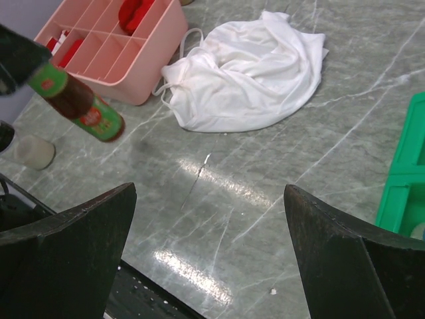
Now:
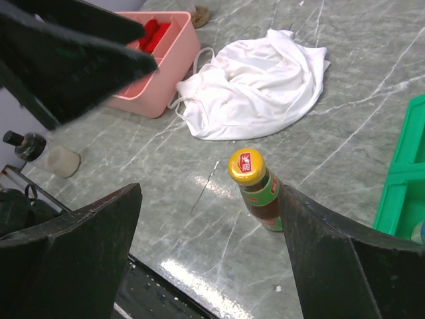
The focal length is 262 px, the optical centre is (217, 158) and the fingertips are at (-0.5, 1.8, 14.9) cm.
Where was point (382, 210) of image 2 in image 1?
[383, 211]
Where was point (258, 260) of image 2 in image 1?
[252, 262]
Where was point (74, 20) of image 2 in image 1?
out of view
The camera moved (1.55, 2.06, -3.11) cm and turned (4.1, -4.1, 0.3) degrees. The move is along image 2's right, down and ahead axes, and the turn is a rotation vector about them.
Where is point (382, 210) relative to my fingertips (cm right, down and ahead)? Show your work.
In image 1: (383, 211)
Lens distortion: small
Corrected for the turn = (383, 211) rotated by (-4.1, 4.1, -0.3) degrees = (414, 233)
Disparity in x = 414 - 382 = 32 px
Pixels from centre = 414 - 217 = 197 px
Depth = (focal length * move right - pixels from centre * move ahead) / disparity = (262 * 1.55 - 197 * (-3.11)) / 32 = (406.1 - (-612.67)) / 32 = 1018.77 / 32 = 31.8 cm
Right of the camera: about 20.2 cm
Down from the camera: about 6.4 cm
Offset = (right, down, depth) - fingertips = (20.2, 6.4, 31.8) - (-0.5, 1.8, 14.9) = (20.7, 4.6, 16.9) cm
Between the fingers? no
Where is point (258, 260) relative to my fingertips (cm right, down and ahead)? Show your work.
In image 1: (252, 262)
Lens distortion: small
Corrected for the turn = (252, 262) rotated by (-4.1, 4.1, -0.3) degrees = (273, 286)
Disparity in y = 286 - 260 = 26 px
Pixels from centre = 286 - 158 = 128 px
Depth = (focal length * move down - pixels from centre * move ahead) / disparity = (262 * 2.06 - 128 * (-3.11)) / 26 = (539.72 - (-398.08)) / 26 = 937.8 / 26 = 36.1 cm
Right of the camera: about 5.7 cm
Down from the camera: about 14.2 cm
Offset = (right, down, depth) - fingertips = (5.7, 14.2, 36.1) - (-0.5, 1.8, 14.9) = (6.2, 12.4, 21.2) cm
Between the fingers? no
